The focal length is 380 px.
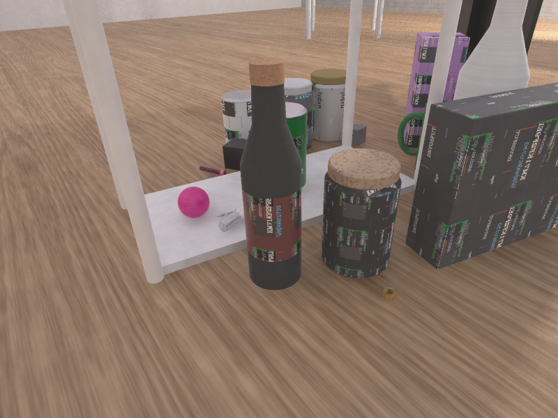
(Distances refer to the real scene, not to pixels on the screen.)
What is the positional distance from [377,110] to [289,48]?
1054 mm

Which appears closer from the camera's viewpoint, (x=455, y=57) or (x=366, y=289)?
(x=366, y=289)

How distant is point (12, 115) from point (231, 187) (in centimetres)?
77.7

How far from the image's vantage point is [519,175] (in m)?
0.408

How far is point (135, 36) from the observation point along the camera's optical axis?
7.940ft

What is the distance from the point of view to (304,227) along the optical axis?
1.681 ft

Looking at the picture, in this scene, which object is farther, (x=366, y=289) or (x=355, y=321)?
(x=366, y=289)

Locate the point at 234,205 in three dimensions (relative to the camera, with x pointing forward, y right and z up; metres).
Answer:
(0.545, -0.065, 0.006)

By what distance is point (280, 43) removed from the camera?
198.8 cm

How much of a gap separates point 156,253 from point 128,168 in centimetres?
10.5

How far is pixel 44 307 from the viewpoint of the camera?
0.398m

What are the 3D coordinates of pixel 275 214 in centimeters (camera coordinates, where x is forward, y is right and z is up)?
(36.1, -0.4, -0.5)

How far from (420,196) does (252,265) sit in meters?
0.205

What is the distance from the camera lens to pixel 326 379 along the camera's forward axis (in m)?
0.318

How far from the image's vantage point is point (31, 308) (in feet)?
1.306

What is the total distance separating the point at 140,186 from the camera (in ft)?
1.214

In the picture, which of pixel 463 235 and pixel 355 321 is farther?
pixel 463 235
